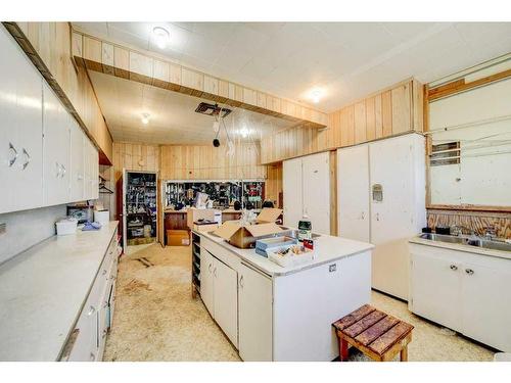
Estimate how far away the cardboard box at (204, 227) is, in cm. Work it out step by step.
Opposite edges: (192, 226), (217, 227)
Real size ≈ 32.2 cm
Size in the image = √((217 - 192)² + (227 - 226)²) = 25 px
Focal length ≈ 210 px
Distance from the camera = focal length · real size / size in the image = 210 · 32.2 / 25 = 270.5 cm
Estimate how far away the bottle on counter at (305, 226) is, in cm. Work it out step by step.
Opposite edges: (305, 215), (305, 240)
Real size ≈ 21.9 cm
Size in the image = 240 - 215 = 25 px
Distance from the camera = focal length · real size / size in the image = 210 · 21.9 / 25 = 184.0 cm
